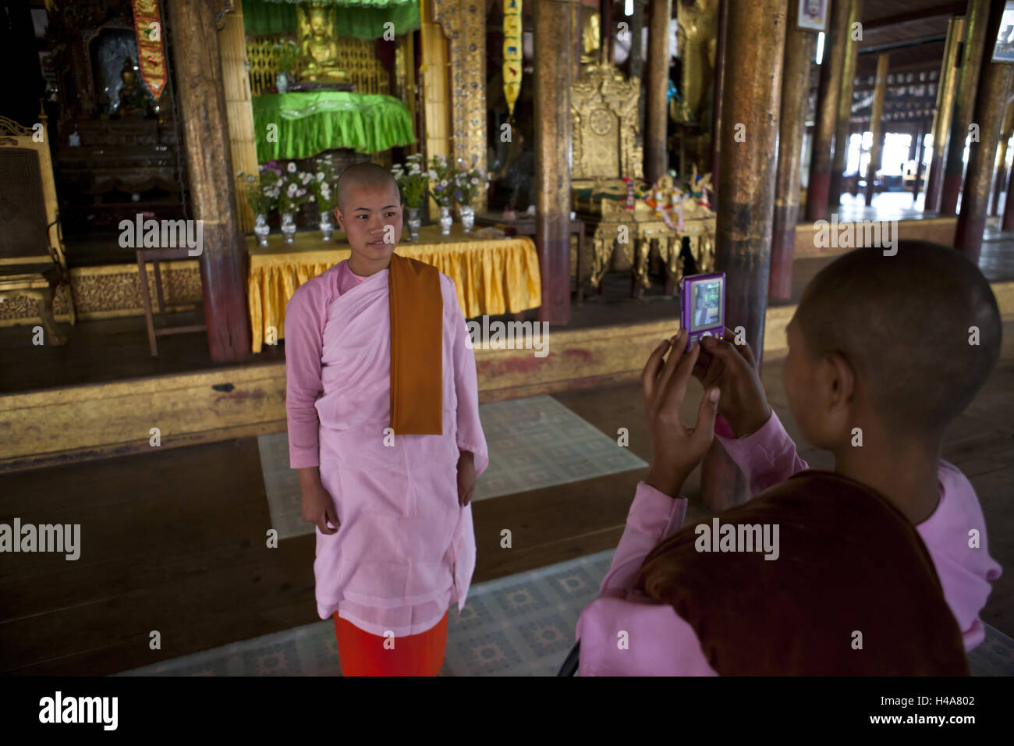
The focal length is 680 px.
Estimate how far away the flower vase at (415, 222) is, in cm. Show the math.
Endpoints: (413, 208), (415, 241)
Actual span: about 26.1 cm
Span in pixels = sqrt((415 - 413)^2 + (241 - 208)^2) = 33 px
Depth = focal length * actual span / span in pixels = 680 * 26.1 / 33 = 537.8 cm
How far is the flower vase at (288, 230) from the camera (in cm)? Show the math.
Endpoints: (288, 212), (288, 244)
Actual span: about 23.3 cm
Span in pixels = 244 - 212 = 32 px
Depth = focal length * actual span / span in pixels = 680 * 23.3 / 32 = 495.1 cm
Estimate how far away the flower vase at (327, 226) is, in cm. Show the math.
Endpoints: (323, 211), (328, 241)
Actual span: about 23.3 cm
Span in pixels = sqrt((328 - 323)^2 + (241 - 211)^2) = 30 px
Depth = focal length * actual span / span in pixels = 680 * 23.3 / 30 = 528.1 cm
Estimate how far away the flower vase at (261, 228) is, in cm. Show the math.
Endpoints: (264, 214), (260, 246)
Actual span: about 24.0 cm
Span in pixels = sqrt((264 - 260)^2 + (246 - 214)^2) = 32 px
Depth = focal length * actual span / span in pixels = 680 * 24.0 / 32 = 510.0 cm
